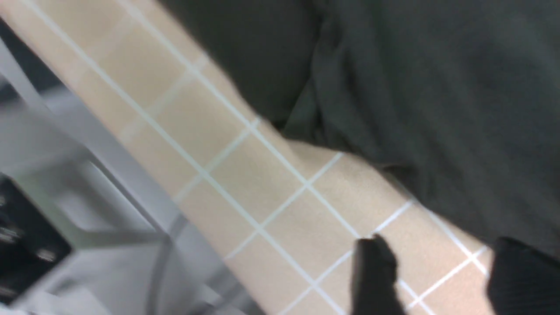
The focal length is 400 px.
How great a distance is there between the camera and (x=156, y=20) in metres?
0.20
